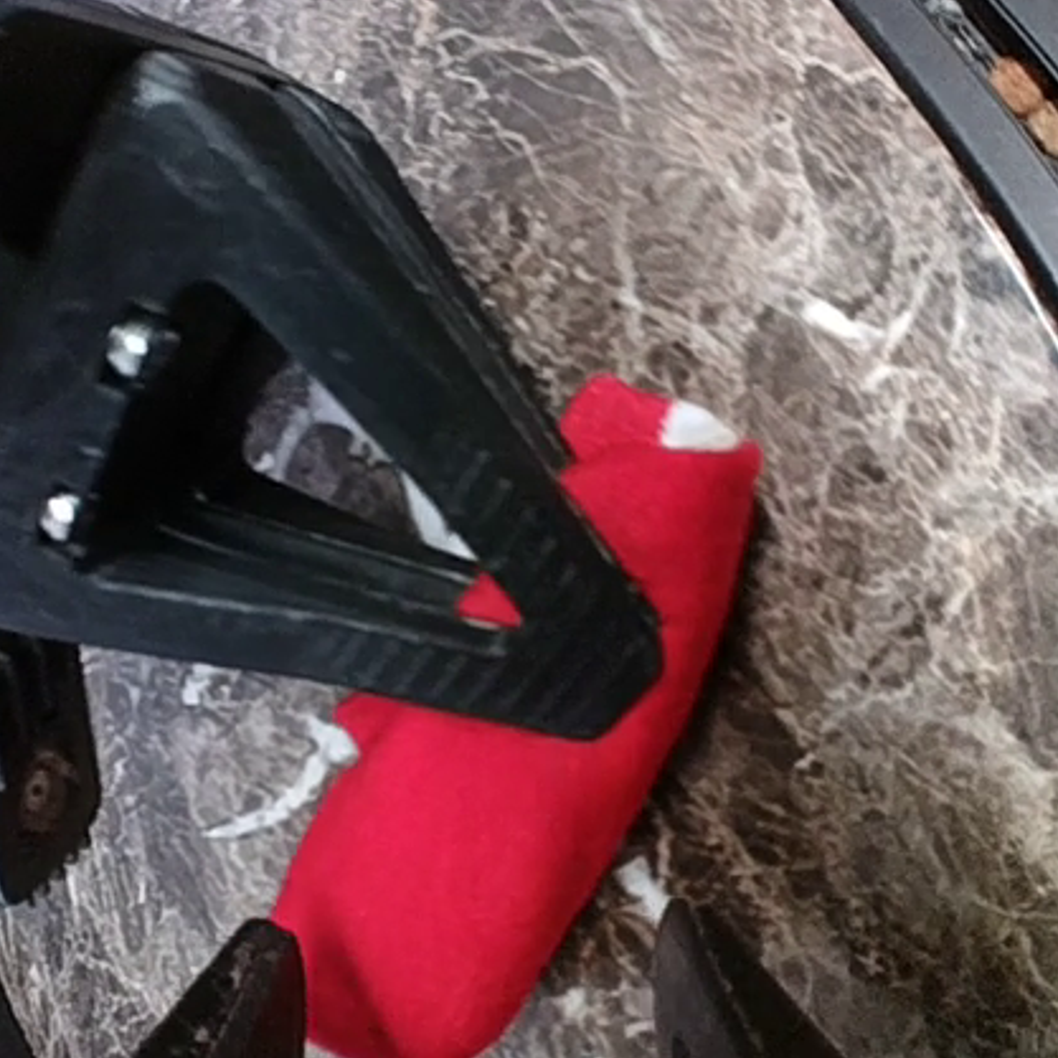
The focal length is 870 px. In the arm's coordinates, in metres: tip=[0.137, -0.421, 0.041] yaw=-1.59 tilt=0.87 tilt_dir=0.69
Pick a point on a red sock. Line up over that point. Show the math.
Red sock: pixel (493, 833)
Going straight down, the gripper lands at: (544, 926)
Gap right in the image ≈ -0.004 m
Gap up in the image ≈ 0.014 m
Image right, in the arm's axes = (cos(yaw), sin(yaw)) = (cos(-1.59), sin(-1.59)) = (-0.019, -1.000)
Image up, in the arm's axes = (-sin(yaw), cos(yaw)) = (1.000, -0.019)
Move = gap right · image right + gap up · image up = -0.004 · (-0.019, -1.000) + 0.014 · (1.000, -0.019) = (0.014, 0.004) m
New position = tip + move = (0.137, -0.421) + (0.014, 0.004) = (0.151, -0.417) m
Distance to move = √(0.014² + 0.004²) = 0.015 m
Lined up before the move (within 0.02 m)? 0.015 < 0.02, so yes
